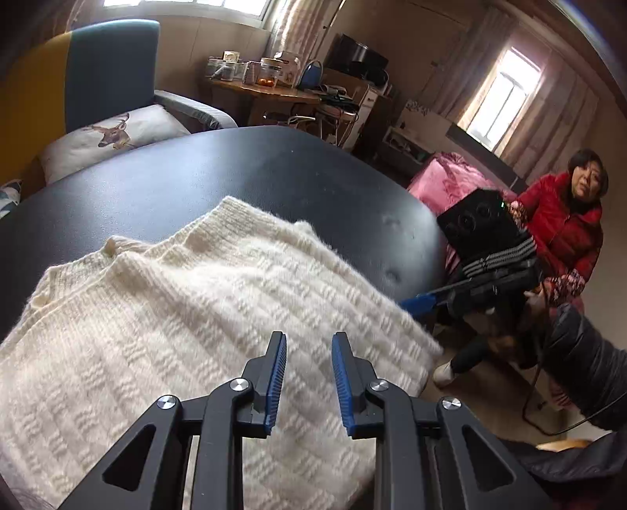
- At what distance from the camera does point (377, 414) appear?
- The distance from the camera to point (377, 414) is 0.067 metres.
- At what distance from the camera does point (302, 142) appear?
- The distance from the camera to point (302, 142) is 0.581 metres.
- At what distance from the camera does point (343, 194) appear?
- The distance from the camera to point (343, 194) is 0.449 metres.
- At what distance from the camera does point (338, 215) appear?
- The distance from the camera to point (338, 215) is 0.391 metres.
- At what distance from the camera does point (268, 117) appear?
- The distance from the camera to point (268, 117) is 1.145 metres.
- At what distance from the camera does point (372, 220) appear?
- The distance from the camera to point (372, 220) is 0.422 metres.
